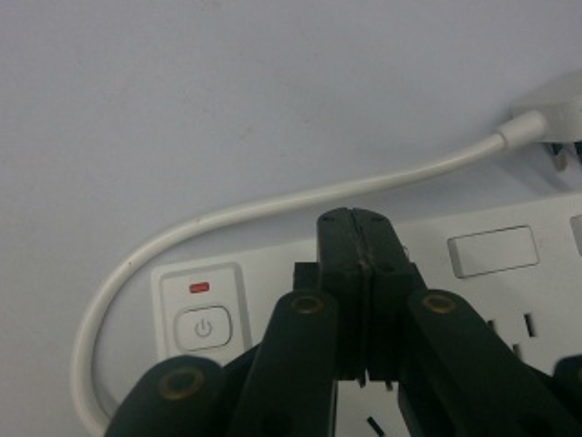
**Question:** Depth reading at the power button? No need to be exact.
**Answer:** 133 millimeters.

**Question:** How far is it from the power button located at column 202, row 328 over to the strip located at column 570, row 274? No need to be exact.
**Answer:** 126 millimeters.

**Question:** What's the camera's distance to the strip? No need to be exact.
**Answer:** 134 millimeters.

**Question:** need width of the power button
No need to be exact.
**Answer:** 19 millimeters.

